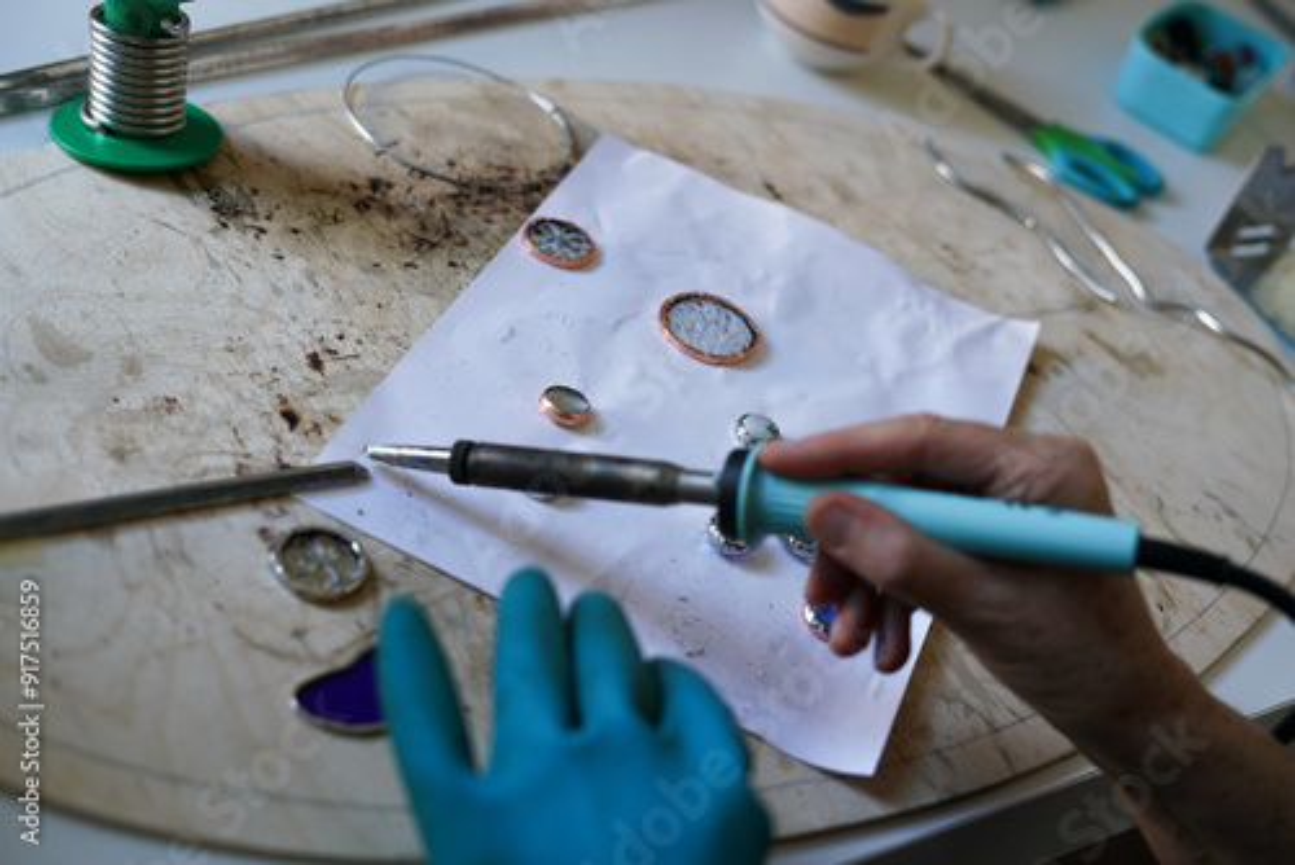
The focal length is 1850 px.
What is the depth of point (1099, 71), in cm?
93.3
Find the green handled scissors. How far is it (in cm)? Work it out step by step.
Position in the image: (1070, 148)
Endpoints: (936, 71), (1153, 192)
Span in pixels = sqrt((1153 - 936)^2 + (192 - 71)^2) = 248 px
Physical span ≈ 11.2 cm
Depth = focal length * physical span / span in pixels = 1850 * 11.2 / 248 = 83.5 cm
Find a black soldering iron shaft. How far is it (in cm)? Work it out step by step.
Position in the image: (558, 472)
Endpoints: (366, 451), (718, 490)
Span in pixels = sqrt((718 - 366)^2 + (490 - 451)^2) = 354 px
Physical span ≈ 10.2 cm
Depth = focal length * physical span / span in pixels = 1850 * 10.2 / 354 = 53.3 cm
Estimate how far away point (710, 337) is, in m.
0.65
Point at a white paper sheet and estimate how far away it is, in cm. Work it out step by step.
Position in the image: (679, 420)
Endpoints: (394, 374), (1001, 420)
Span in pixels = sqrt((1001 - 394)^2 + (420 - 374)^2) = 609 px
Physical span ≈ 20.5 cm
Depth = focal length * physical span / span in pixels = 1850 * 20.5 / 609 = 62.3 cm
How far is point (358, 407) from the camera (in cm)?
58.4
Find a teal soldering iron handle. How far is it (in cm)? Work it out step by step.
Position in the image: (933, 519)
Endpoints: (721, 488), (1135, 545)
Span in pixels = sqrt((1135 - 721)^2 + (545 - 488)^2) = 418 px
Physical span ≈ 11.3 cm
Depth = focal length * physical span / span in pixels = 1850 * 11.3 / 418 = 50.0 cm
